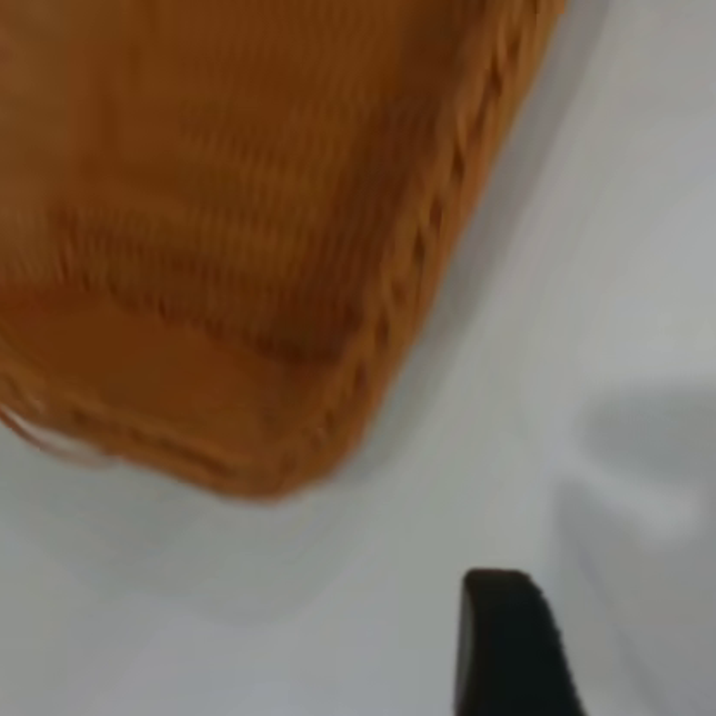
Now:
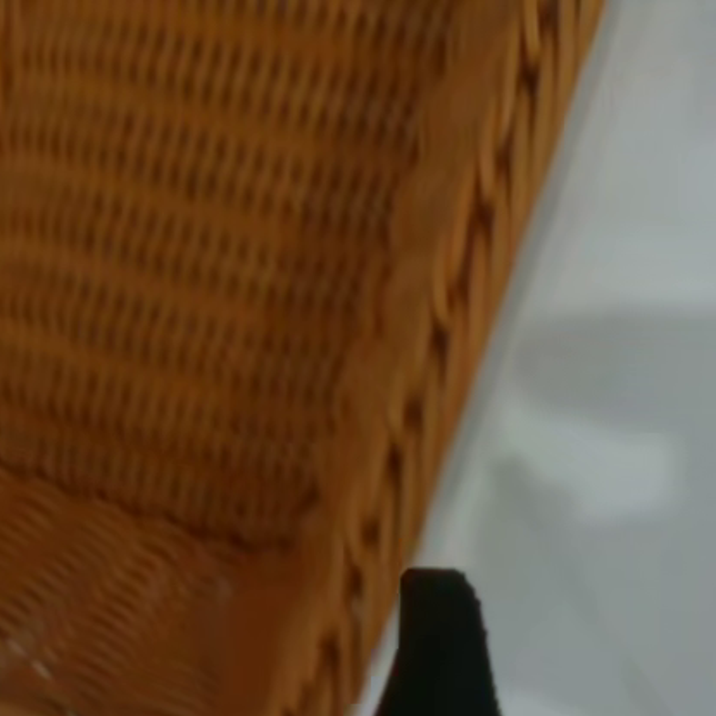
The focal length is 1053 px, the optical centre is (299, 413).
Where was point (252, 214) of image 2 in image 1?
[332, 115]
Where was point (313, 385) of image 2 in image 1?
[367, 250]
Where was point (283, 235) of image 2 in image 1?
[354, 132]
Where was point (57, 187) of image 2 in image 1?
[185, 89]
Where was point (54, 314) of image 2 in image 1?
[172, 187]
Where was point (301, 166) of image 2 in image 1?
[372, 80]
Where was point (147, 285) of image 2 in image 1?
[246, 167]
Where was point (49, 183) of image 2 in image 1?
[178, 86]
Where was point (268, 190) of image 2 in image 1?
[346, 97]
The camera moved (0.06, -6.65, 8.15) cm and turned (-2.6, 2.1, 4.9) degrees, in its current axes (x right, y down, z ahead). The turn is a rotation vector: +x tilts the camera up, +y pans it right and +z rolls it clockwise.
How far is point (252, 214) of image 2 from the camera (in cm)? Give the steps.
In image 1: (332, 115)
Lens distortion: small
Corrected for the turn = (332, 115) rotated by (2.6, -2.1, -4.9) degrees = (266, 63)
Shift in y = 63 − 214 = -151 px
Pixels from centre = 63 − 413 = -350 px
Depth = (focal length × move down − pixels from centre × move ahead) ÷ shift = (1053 × (-6.65) − (-350) × 8.15) ÷ (-151) = (-7002.45 − (-2852.5)) ÷ (-151) = -4149.95 ÷ (-151) = 27.5 cm
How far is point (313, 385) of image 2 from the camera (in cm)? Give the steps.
In image 1: (367, 250)
Lens distortion: small
Corrected for the turn = (367, 250) rotated by (2.6, -2.1, -4.9) degrees = (312, 197)
Shift in y = 197 − 385 = -188 px
Pixels from centre = 197 − 413 = -216 px
Depth = (focal length × move down − pixels from centre × move ahead) ÷ shift = (1053 × (-6.65) − (-216) × 8.15) ÷ (-188) = (-7002.45 − (-1760.4)) ÷ (-188) = -5242.05 ÷ (-188) = 27.9 cm
